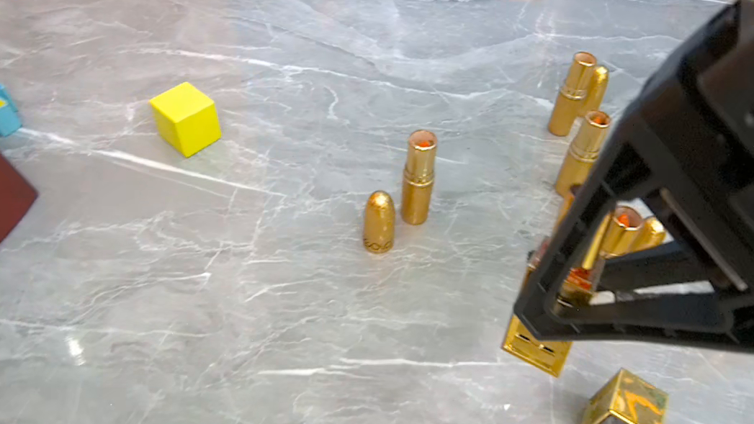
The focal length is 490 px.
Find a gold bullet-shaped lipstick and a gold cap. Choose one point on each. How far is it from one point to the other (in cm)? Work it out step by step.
Gold bullet-shaped lipstick: at (418, 176), depth: about 28.3 cm
Gold cap: at (379, 212), depth: about 27.5 cm
Gap in the image plane: about 3.0 cm
Depth gap = 28.3 - 27.5 = 0.8 cm
Straight-line distance = sqrt(gap in the image plane^2 + depth gap^2) = sqrt(3.0^2 + 0.8^2) = 3.1 cm
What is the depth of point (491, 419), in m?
0.24
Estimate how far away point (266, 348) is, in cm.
25.0
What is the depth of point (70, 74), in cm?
36.9
